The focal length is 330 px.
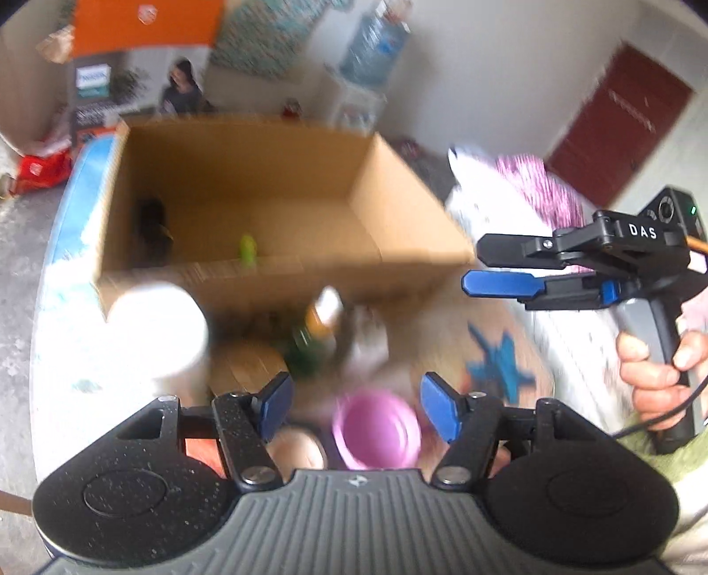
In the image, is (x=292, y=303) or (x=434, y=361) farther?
(x=434, y=361)

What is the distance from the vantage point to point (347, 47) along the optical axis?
54.12 inches

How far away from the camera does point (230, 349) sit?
0.229 m

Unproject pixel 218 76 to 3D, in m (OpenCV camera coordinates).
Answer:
(-0.688, -1.131, 1.261)

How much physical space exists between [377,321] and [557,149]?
10.739 ft

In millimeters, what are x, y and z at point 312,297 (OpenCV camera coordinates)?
(-33, -3, 244)

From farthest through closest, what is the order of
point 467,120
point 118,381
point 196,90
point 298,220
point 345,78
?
point 467,120 > point 345,78 > point 196,90 > point 298,220 > point 118,381

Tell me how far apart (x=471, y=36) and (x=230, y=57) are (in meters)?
1.447

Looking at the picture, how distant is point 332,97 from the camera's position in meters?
1.462

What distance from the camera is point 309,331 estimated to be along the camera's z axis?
0.791 ft

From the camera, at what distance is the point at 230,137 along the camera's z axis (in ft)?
1.038

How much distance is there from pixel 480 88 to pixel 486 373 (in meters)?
2.275

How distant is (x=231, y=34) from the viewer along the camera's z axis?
1100 mm

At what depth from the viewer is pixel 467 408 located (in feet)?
0.309

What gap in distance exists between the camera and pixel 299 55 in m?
1.339

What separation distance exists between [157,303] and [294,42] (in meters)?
1.727

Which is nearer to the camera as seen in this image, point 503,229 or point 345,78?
point 503,229

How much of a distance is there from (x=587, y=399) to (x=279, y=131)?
25.19 inches

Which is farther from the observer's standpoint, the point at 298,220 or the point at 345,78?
the point at 345,78

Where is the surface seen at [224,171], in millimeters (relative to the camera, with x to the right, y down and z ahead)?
(-157, -156, 349)

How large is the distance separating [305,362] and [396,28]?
163.3 centimetres

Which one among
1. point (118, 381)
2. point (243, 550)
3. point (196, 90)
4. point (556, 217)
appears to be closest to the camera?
point (243, 550)

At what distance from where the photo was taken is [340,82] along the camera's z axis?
140.1 cm
